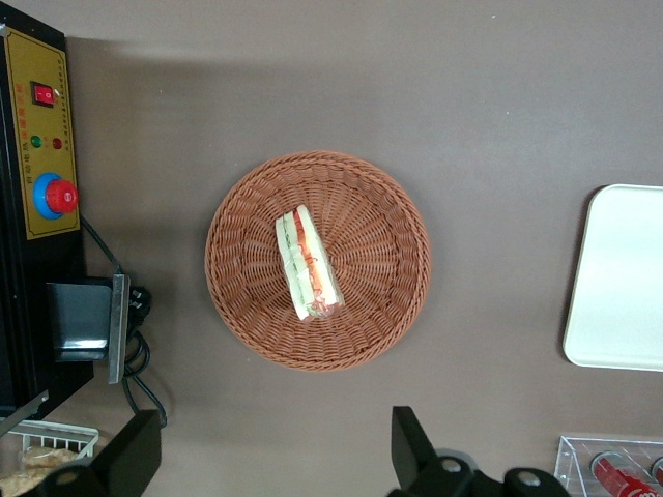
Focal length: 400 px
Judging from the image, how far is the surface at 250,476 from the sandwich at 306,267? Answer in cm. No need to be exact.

Just about 40 centimetres.

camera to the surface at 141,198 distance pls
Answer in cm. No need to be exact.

The camera is 57 centimetres from the surface at 141,198.

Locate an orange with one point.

I can't find the orange in this picture.

